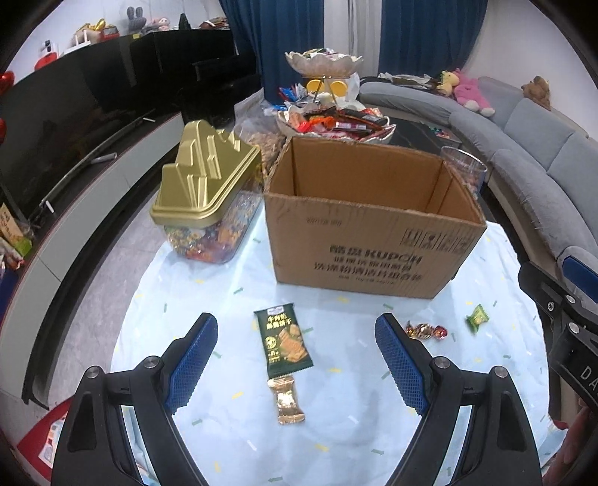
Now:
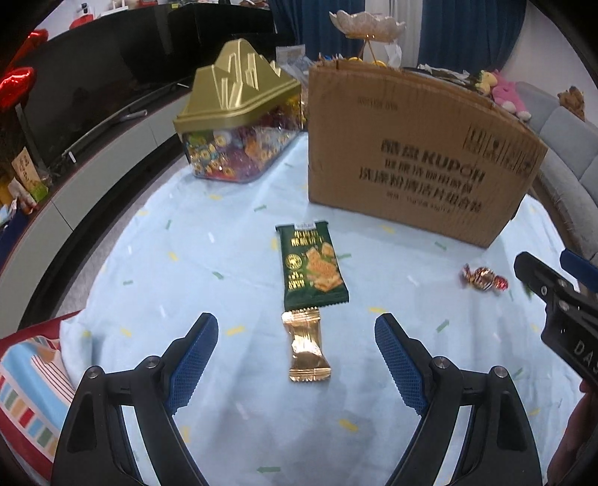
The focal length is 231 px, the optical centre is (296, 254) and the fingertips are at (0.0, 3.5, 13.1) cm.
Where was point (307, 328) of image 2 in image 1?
[285, 388]
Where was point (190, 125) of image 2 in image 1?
[167, 220]
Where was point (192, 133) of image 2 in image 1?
[170, 226]
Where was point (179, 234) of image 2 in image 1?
[175, 318]
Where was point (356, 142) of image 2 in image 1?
[308, 247]
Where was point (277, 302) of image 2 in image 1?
[263, 372]
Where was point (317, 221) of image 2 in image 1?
[284, 304]
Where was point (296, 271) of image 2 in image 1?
[273, 350]
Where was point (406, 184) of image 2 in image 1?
[354, 270]
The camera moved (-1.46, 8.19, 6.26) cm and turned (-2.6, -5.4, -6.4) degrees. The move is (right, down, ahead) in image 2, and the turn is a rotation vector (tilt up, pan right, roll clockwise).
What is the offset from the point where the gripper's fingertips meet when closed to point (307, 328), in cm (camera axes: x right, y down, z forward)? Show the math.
In image 1: (285, 388)
Lens distortion: too large to triangulate
Depth by eye ≈ 16.6 cm
Right of the camera ≈ 0.8 cm
Down from the camera ≈ 5.6 cm
Offset = (right, down, depth) - fingertips = (0.8, 5.6, 16.6) - (0.0, 3.5, 13.1) = (0.8, 2.1, 3.5) cm
Would the fingertips close on that exact spot? no
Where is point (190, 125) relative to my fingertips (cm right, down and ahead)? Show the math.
In image 1: (167, 220)
Lens distortion: too large to triangulate
Depth by eye ≈ 23.2 cm
Right of the camera ≈ -13.2 cm
Down from the camera ≈ -16.1 cm
Offset = (right, down, depth) - fingertips = (-13.2, -16.1, 23.2) - (0.0, 3.5, 13.1) = (-13.2, -19.6, 10.1) cm
Would the fingertips close on that exact spot? no
